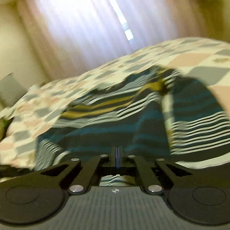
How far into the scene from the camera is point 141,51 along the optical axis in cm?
121.0

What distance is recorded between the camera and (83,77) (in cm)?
125.6

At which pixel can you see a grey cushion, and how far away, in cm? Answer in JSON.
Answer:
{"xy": [7, 90], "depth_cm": 117.3}

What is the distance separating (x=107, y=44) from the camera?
182.2 cm

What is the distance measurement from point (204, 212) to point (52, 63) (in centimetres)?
251.4

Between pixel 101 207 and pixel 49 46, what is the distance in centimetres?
245.6

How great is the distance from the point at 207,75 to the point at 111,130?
0.346 metres

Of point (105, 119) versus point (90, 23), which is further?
point (90, 23)

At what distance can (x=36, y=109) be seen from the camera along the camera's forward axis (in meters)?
0.916

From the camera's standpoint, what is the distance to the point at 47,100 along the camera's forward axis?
3.255 ft

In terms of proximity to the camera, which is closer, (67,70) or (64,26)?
(64,26)

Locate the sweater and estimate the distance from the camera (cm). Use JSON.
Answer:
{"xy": [126, 127], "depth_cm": 31.6}

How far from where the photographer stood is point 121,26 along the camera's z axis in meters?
1.638

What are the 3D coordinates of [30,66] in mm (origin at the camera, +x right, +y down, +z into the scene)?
(-1350, -790, 1704)

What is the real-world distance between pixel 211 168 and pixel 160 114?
176 mm

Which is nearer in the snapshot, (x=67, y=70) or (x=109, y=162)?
(x=109, y=162)

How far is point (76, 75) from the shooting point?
215.9 centimetres

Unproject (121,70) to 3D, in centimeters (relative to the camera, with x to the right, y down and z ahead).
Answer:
(4.6, -31.7, 91.0)

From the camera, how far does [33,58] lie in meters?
1.785
